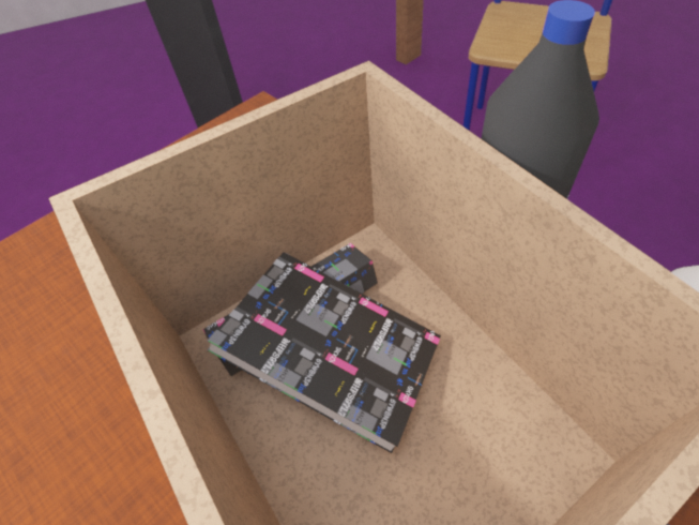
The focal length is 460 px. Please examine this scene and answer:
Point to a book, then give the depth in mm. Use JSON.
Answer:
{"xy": [329, 349], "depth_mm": 445}

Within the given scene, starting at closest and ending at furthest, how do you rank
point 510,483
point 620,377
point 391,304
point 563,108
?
point 563,108 → point 620,377 → point 510,483 → point 391,304

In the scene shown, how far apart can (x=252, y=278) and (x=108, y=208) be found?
0.188 metres

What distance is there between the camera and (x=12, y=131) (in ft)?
7.263

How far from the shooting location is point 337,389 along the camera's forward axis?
16.56 inches

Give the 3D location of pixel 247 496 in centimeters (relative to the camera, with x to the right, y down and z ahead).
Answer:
(-7.1, 16.5, 33.1)

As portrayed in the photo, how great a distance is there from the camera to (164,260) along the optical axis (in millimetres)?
449

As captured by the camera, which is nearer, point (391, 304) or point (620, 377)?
point (620, 377)

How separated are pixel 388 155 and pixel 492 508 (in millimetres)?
350

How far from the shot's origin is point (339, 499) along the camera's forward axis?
0.417 metres

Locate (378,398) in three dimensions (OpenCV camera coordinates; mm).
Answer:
(27, 124, 424)

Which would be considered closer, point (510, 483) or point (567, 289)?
point (567, 289)

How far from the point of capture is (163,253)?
0.442 meters

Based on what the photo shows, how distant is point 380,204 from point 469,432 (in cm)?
27.6

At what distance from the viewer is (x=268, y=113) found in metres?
0.409

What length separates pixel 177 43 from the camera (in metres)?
1.571

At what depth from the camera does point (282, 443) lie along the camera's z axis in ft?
1.481

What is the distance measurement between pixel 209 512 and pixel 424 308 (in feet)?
1.140
